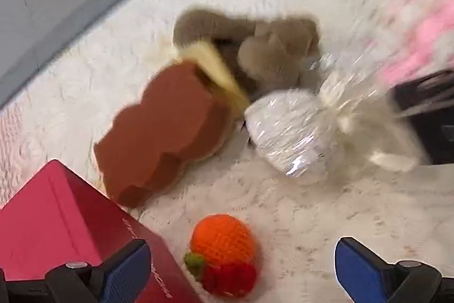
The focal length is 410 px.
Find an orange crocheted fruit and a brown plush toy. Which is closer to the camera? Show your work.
Orange crocheted fruit: at (223, 244), depth: about 24.1 cm
Brown plush toy: at (268, 47), depth: about 27.1 cm
Depths: 24.1 < 27.1
Closer to the camera: orange crocheted fruit
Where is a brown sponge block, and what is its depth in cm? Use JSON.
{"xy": [159, 140], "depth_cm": 29.1}
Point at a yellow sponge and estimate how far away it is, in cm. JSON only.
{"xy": [216, 69], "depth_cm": 28.9}
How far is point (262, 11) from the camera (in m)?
0.394
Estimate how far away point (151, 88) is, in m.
0.310
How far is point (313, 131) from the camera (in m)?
0.246
